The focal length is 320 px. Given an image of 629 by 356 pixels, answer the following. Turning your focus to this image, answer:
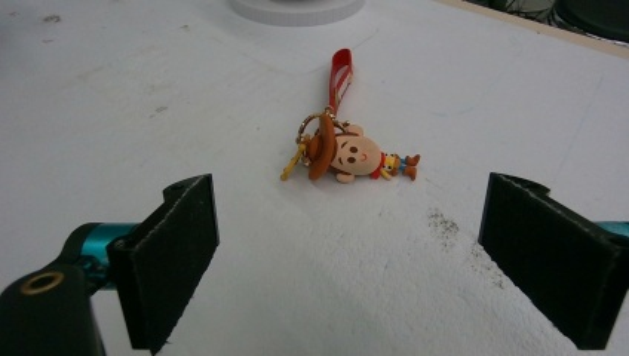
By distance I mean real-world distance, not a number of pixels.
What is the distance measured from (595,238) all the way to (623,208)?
7.11 inches

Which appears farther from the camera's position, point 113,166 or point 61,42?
point 61,42

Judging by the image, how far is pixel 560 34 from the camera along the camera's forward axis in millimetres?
336

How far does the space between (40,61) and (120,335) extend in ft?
0.967

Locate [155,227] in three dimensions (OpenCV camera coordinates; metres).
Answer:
(-0.034, 0.011, 0.068)

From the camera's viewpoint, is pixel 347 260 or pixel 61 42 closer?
pixel 347 260

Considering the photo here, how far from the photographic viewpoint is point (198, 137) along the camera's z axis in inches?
9.05

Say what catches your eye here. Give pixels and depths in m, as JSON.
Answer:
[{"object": "cowboy keychain", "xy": [349, 152], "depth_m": 0.194}]

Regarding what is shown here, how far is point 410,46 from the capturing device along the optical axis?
321 mm

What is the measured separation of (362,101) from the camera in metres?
0.262

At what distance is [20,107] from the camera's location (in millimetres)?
257

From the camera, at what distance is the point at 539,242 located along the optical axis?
76 mm

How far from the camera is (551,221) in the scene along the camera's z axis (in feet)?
0.239

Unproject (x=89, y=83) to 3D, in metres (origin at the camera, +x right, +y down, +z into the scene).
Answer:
(-0.195, -0.081, 0.277)

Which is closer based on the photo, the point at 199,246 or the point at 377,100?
the point at 199,246

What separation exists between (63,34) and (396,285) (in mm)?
410

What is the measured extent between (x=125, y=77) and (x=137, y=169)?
0.396 ft

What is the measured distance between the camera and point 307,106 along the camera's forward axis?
257 millimetres
